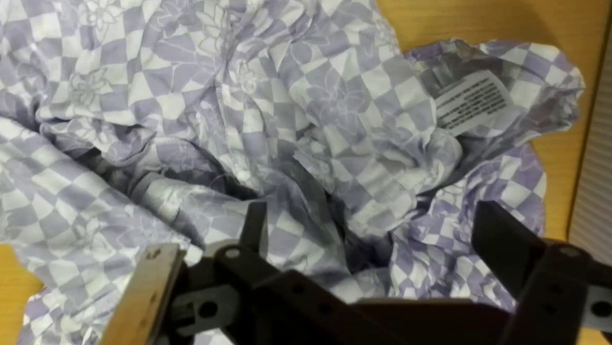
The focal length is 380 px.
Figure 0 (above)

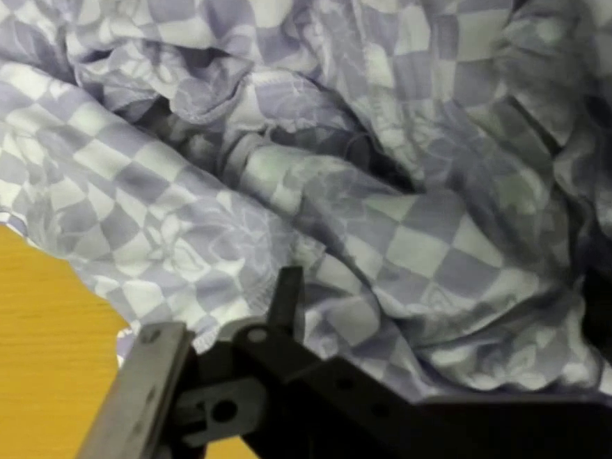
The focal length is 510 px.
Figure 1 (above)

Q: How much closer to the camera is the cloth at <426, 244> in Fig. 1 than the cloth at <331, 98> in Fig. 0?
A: 55 mm
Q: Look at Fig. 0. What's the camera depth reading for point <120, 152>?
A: ~216 mm
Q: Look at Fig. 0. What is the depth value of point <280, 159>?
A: ~227 mm
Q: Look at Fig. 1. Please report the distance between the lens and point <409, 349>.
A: ~148 mm
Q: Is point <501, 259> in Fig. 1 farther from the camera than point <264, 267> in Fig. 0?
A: yes
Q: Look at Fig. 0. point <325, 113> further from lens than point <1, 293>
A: no
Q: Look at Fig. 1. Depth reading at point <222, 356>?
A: ~116 mm
